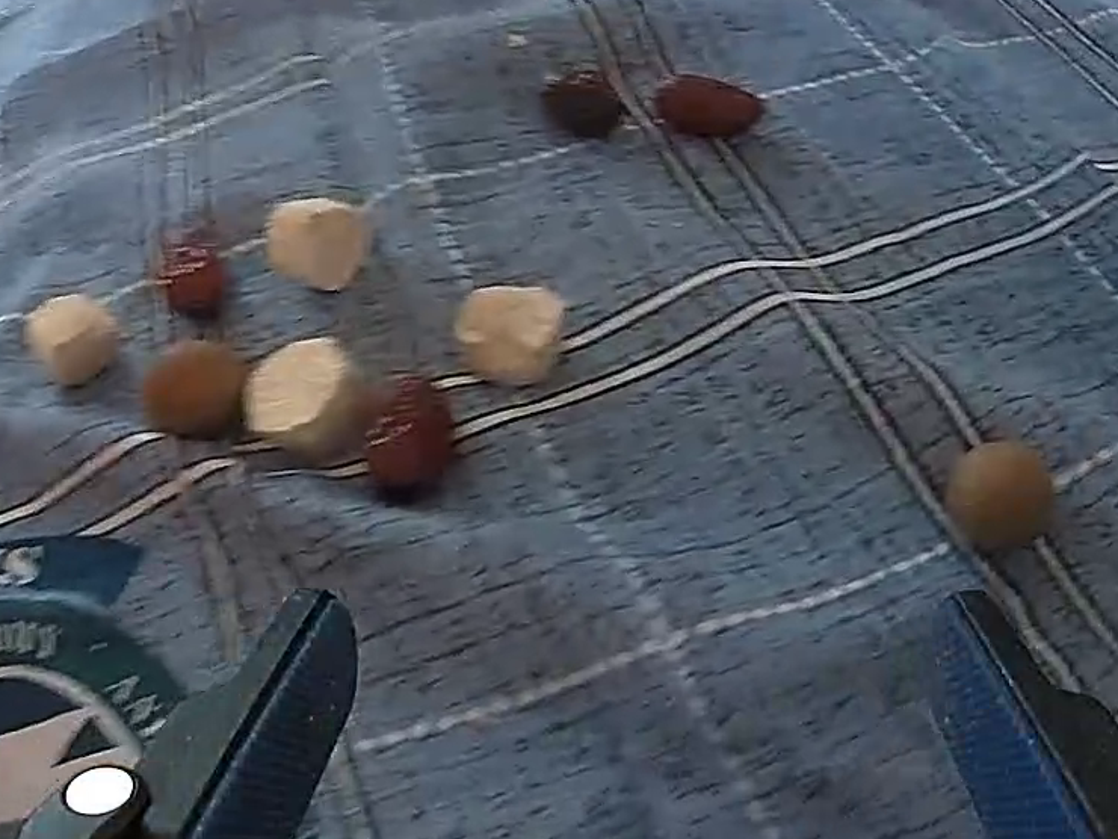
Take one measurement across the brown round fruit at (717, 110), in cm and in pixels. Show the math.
True span ≈ 3.0 cm
Opposite edges: (656, 98), (758, 118)
Span in pixels = √((758 - 656)² + (118 - 98)²) = 104 px
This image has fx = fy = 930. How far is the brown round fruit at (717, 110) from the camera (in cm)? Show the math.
Distance = focal length · true span / span in pixels = 930 · 3.0 / 104 = 26.8 cm
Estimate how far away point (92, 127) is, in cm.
28.8
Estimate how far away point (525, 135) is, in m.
0.27
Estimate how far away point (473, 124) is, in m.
0.27
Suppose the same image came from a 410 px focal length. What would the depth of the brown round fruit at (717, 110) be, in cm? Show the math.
Distance = focal length · true span / span in pixels = 410 · 3.0 / 104 = 11.8 cm
